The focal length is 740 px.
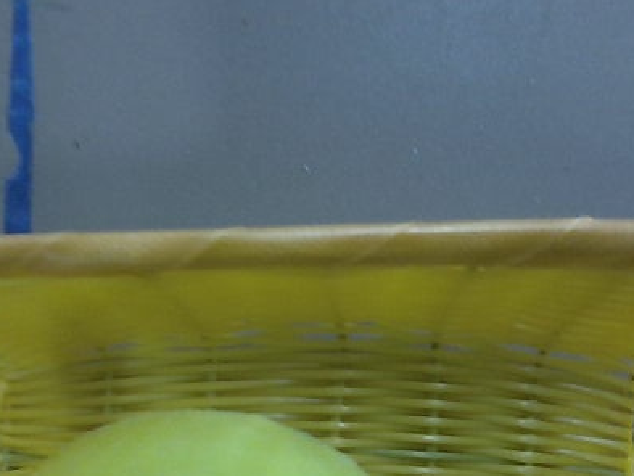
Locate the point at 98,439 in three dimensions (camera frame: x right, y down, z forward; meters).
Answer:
(-0.039, 0.036, 0.133)

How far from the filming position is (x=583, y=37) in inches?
10.19

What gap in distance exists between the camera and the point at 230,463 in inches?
4.69

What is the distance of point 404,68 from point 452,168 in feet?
0.129

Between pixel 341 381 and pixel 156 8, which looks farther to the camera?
pixel 156 8

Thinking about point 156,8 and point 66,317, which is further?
point 156,8

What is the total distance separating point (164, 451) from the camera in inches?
4.77

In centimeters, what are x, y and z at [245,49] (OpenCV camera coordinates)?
(-2.5, -6.7, 27.2)

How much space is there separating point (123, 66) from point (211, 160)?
0.047 meters

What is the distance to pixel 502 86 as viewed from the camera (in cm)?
26.0

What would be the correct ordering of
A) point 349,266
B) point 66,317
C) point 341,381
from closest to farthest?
point 349,266 → point 66,317 → point 341,381

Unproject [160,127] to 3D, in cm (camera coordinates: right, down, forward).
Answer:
(-5.6, -3.9, 27.2)

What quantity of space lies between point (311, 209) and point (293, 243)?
74 millimetres

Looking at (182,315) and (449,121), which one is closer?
(182,315)

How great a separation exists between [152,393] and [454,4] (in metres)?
0.170

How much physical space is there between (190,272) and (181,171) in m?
0.081

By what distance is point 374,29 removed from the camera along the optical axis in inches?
10.52

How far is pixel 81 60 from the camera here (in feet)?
0.912

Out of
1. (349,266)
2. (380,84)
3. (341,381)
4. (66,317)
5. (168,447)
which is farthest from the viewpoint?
(380,84)

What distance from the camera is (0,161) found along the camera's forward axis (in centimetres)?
27.7

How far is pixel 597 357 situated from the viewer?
0.759 ft

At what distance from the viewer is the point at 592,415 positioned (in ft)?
0.769
